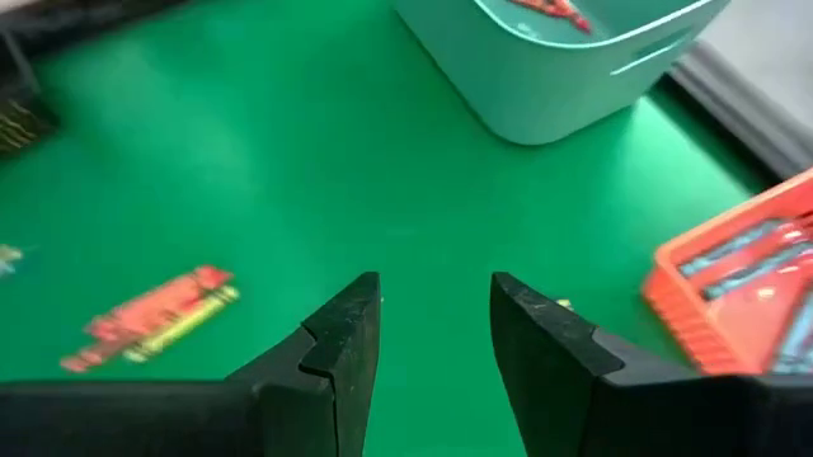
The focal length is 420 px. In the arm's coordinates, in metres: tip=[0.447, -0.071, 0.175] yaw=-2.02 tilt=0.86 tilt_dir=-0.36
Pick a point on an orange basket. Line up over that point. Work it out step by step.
Orange basket: pixel (727, 287)
Spot straight below the gripper: (448, 382)
Offset right in the picture ≈ 0.185 m
Offset up in the picture ≈ 0.056 m
Picture right, in the arm's axes = (cos(yaw), sin(yaw)) = (cos(-2.02), sin(-2.02)) = (-0.434, -0.901)
Picture up, in the arm's axes = (-sin(yaw), cos(yaw)) = (0.901, -0.434)
Move = offset right × picture right + offset up × picture up = 0.185 × (-0.434, -0.901) + 0.056 × (0.901, -0.434) = (-0.030, -0.191) m
Goal = tip + move = (0.447, -0.071) + (-0.030, -0.191) = (0.417, -0.262) m
Length of the move = √((-0.030)² + (-0.191)²) = 0.193 m
Already lined up (within 0.02 m)? 0.193 ≥ 0.02, so no
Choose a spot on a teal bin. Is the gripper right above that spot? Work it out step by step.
Teal bin: pixel (543, 76)
Spot straight below the gripper: (448, 382)
Offset right in the picture ≈ 0.064 m
Offset up in the picture ≈ 0.156 m
Picture right, in the arm's axes = (cos(yaw), sin(yaw)) = (cos(-2.02), sin(-2.02)) = (-0.434, -0.901)
Picture up, in the arm's axes = (-sin(yaw), cos(yaw)) = (0.901, -0.434)
Move = offset right × picture right + offset up × picture up = 0.064 × (-0.434, -0.901) + 0.156 × (0.901, -0.434) = (0.113, -0.125) m
Goal = tip + move = (0.447, -0.071) + (0.113, -0.125) = (0.560, -0.196) m
Length of the move = √(0.113² + (-0.125)²) = 0.169 m
Lined up (within 0.02 m)? 0.169 ≥ 0.02, so no
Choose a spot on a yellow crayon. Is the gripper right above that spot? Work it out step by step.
Yellow crayon: pixel (224, 296)
Spot straight below the gripper: (448, 382)
Offset right in the picture ≈ -0.154 m
Offset up in the picture ≈ 0.057 m
Picture right, in the arm's axes = (cos(yaw), sin(yaw)) = (cos(-2.02), sin(-2.02)) = (-0.434, -0.901)
Picture up, in the arm's axes = (-sin(yaw), cos(yaw)) = (0.901, -0.434)
Move = offset right × picture right + offset up × picture up = -0.154 × (-0.434, -0.901) + 0.057 × (0.901, -0.434) = (0.118, 0.114) m
Goal = tip + move = (0.447, -0.071) + (0.118, 0.114) = (0.565, 0.043) m
Length of the move = √(0.118² + 0.114²) = 0.164 m
Lined up (within 0.02 m)? 0.164 ≥ 0.02, so no
